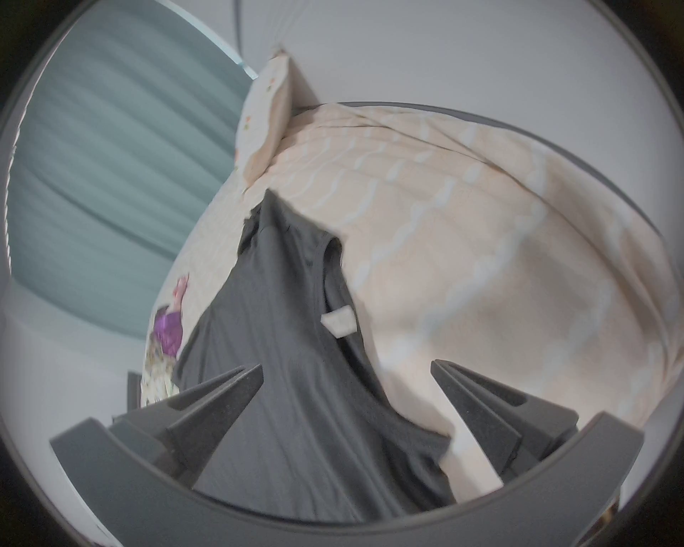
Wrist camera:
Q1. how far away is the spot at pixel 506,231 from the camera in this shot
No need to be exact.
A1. 110 mm

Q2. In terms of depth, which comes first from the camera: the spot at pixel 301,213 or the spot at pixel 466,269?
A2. the spot at pixel 466,269

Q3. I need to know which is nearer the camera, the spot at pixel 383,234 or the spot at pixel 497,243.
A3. the spot at pixel 497,243

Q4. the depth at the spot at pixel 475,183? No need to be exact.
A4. 139 mm

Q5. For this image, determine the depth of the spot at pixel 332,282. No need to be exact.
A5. 181 mm

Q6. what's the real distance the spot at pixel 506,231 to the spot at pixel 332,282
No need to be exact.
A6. 158 mm

